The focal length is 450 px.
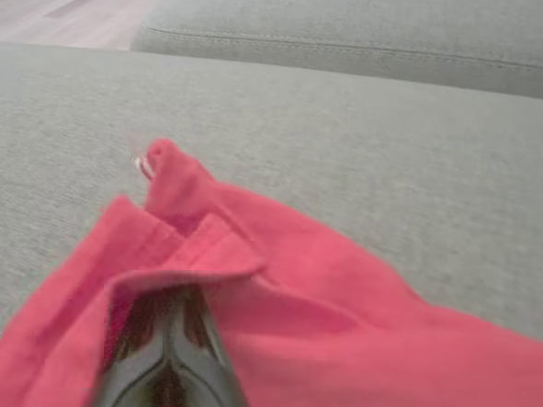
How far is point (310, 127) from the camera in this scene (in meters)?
0.227

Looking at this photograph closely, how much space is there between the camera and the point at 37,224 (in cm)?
16.0

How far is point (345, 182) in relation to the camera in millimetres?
188

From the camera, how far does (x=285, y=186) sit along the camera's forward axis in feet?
0.606

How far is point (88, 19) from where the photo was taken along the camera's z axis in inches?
63.39

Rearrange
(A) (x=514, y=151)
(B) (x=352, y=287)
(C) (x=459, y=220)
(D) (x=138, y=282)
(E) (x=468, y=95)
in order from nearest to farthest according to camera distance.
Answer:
1. (D) (x=138, y=282)
2. (B) (x=352, y=287)
3. (C) (x=459, y=220)
4. (A) (x=514, y=151)
5. (E) (x=468, y=95)

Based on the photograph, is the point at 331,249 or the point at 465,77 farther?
the point at 465,77

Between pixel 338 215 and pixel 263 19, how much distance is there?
0.359m

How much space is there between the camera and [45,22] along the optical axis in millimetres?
1594

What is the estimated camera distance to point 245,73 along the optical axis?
0.963 ft

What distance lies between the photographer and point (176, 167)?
11.5 centimetres

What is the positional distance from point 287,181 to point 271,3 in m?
0.356

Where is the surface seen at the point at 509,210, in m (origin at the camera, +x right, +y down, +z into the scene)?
(0.080, 0.003, 0.178)

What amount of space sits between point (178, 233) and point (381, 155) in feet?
0.397

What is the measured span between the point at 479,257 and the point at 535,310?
0.022 m

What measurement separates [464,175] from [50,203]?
16.3cm

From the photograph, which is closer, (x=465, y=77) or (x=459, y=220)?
(x=459, y=220)

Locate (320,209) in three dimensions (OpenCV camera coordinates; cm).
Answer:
(1.7, 0.2, 17.3)

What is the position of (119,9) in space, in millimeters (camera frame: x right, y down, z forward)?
(-561, -726, 1683)

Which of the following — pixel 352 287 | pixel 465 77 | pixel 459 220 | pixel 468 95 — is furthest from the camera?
pixel 465 77

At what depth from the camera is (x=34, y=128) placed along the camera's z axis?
22.3cm

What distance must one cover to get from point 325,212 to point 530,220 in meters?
0.067

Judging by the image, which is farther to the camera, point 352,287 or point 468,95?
point 468,95
